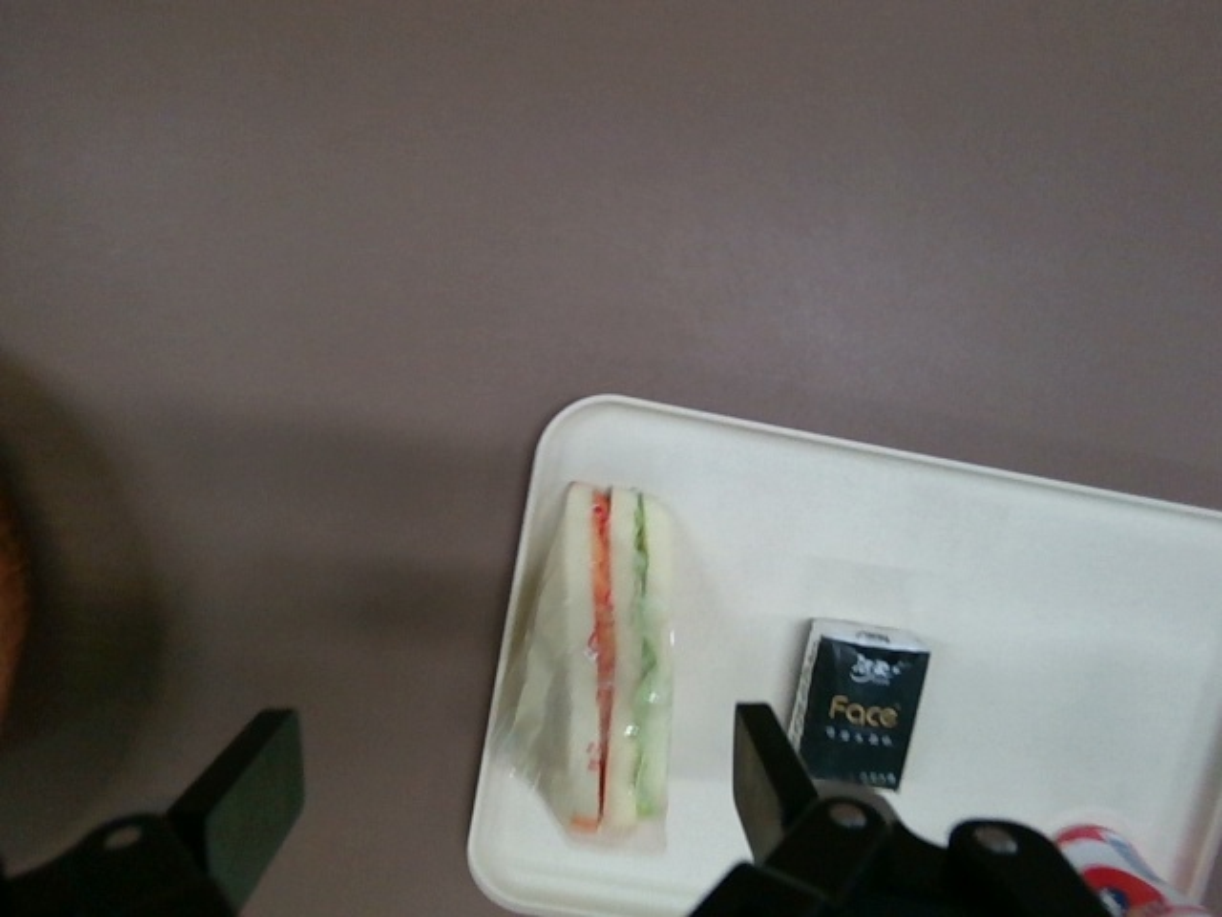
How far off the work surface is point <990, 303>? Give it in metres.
0.000 metres
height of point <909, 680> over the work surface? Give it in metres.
0.032 metres
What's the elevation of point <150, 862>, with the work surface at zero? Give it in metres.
0.270 metres
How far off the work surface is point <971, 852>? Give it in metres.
0.269 metres
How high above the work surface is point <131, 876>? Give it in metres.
0.272 metres
